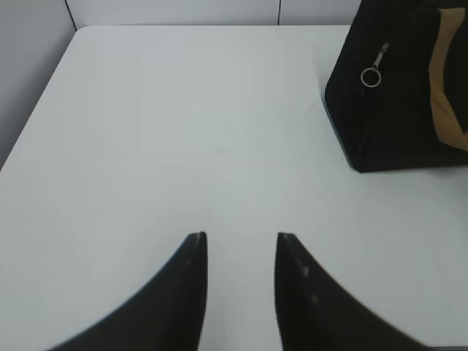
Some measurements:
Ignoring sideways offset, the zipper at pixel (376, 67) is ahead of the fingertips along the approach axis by 0.296 m.
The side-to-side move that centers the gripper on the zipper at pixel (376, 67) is 0.146 m right.
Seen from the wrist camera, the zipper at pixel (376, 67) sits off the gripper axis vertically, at 0.033 m up.
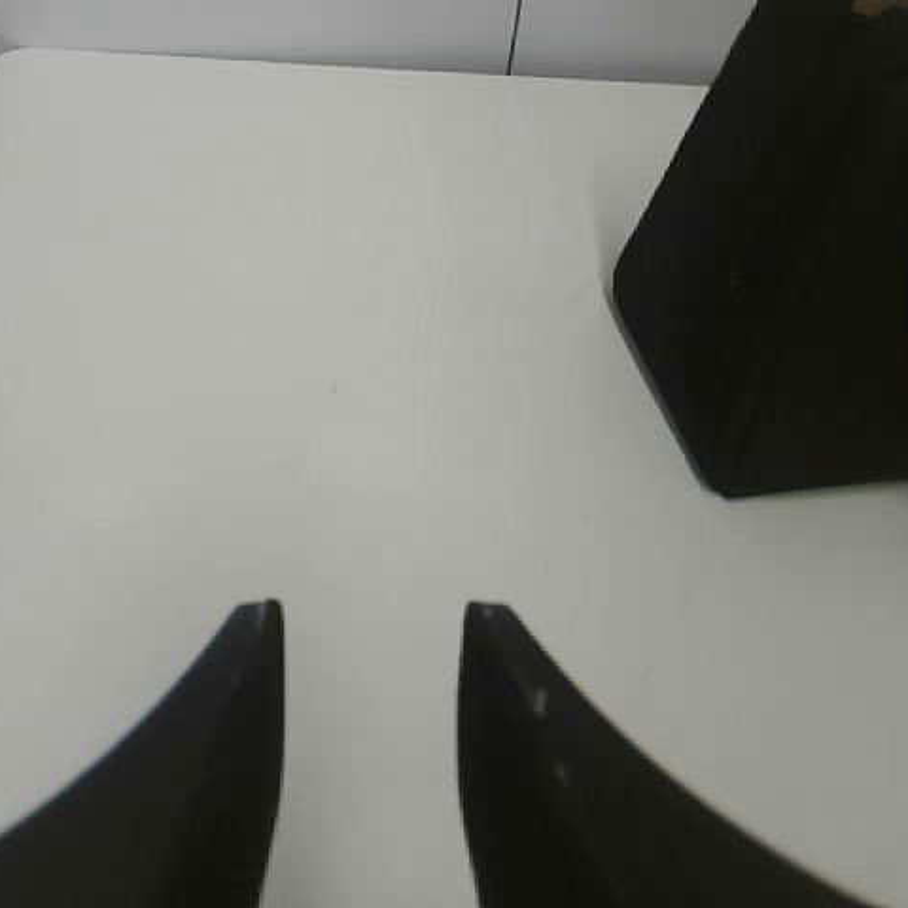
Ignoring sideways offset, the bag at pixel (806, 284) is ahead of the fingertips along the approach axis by 0.268 m.
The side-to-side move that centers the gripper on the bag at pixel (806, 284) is 0.175 m right.
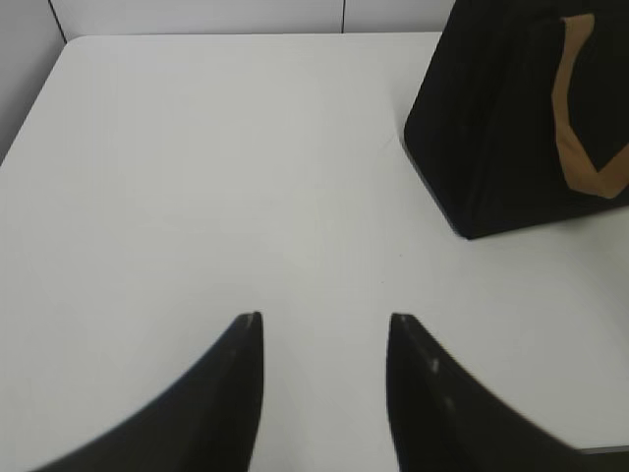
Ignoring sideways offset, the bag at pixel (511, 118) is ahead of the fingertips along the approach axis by 0.280 m.
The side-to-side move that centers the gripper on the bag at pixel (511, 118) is 0.147 m right.
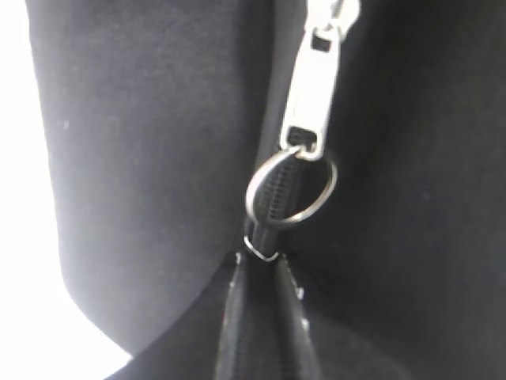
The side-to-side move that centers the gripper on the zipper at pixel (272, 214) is 0.003 m right.
